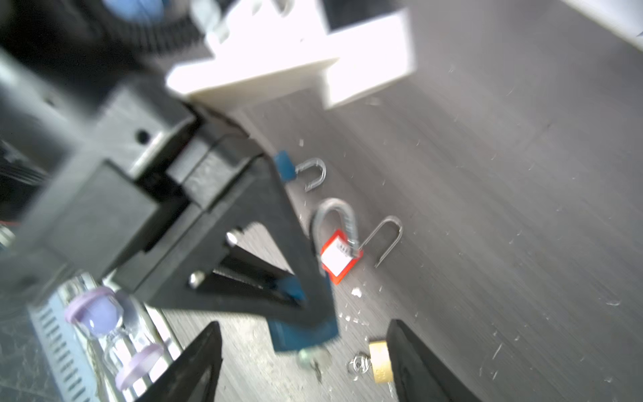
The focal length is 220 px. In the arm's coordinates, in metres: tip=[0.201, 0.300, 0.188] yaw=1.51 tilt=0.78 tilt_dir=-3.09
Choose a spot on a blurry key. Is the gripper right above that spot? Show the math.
Blurry key: pixel (308, 357)
Spot straight below the gripper: (308, 324)
Error right in the image ~ -0.015 m
Error up in the image ~ -0.057 m
Image right, in the arm's axes = (cos(yaw), sin(yaw)) = (cos(1.51), sin(1.51)) = (0.061, 0.998)
Image up, in the arm's axes = (-sin(yaw), cos(yaw)) = (-0.998, 0.061)
Move = error right * image right + error up * image up = -0.015 * (0.061, 0.998) + (-0.057) * (-0.998, 0.061) = (0.056, -0.018) m
Goal = tip + move = (0.201, 0.300) + (0.056, -0.018) = (0.257, 0.282) m
Length of the move = sqrt(0.056**2 + (-0.018)**2) = 0.059 m
Lined up (within 0.02 m)? 0.059 >= 0.02, so no
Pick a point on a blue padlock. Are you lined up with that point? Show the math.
Blue padlock: pixel (302, 336)
Spot straight below the gripper: (308, 324)
Error right in the image ~ -0.004 m
Error up in the image ~ -0.006 m
Image right, in the arm's axes = (cos(yaw), sin(yaw)) = (cos(1.51), sin(1.51)) = (0.061, 0.998)
Image up, in the arm's axes = (-sin(yaw), cos(yaw)) = (-0.998, 0.061)
Move = error right * image right + error up * image up = -0.004 * (0.061, 0.998) + (-0.006) * (-0.998, 0.061) = (0.006, -0.004) m
Goal = tip + move = (0.201, 0.300) + (0.006, -0.004) = (0.207, 0.296) m
Length of the move = sqrt(0.006**2 + (-0.004)**2) = 0.007 m
Lined up (within 0.02 m)? 0.007 < 0.02, so yes
